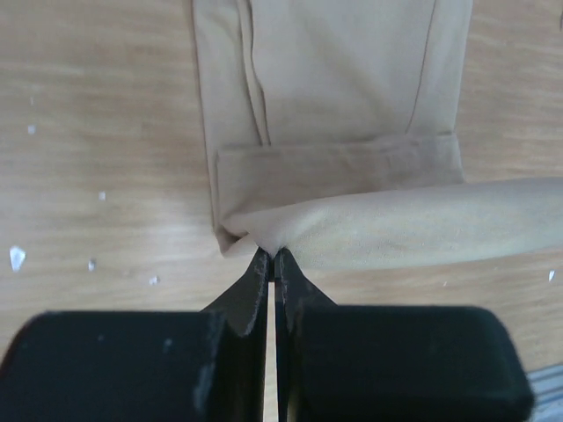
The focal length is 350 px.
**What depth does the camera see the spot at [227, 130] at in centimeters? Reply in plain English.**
Maybe 26.8 centimetres.

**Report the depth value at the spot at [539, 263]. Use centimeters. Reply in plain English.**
That's 44.4 centimetres.

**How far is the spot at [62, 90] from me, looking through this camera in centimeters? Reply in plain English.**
About 22.5 centimetres.

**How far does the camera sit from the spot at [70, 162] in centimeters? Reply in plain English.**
About 23.6 centimetres.

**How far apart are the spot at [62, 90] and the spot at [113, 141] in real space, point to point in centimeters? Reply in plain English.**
Roughly 4.3 centimetres.

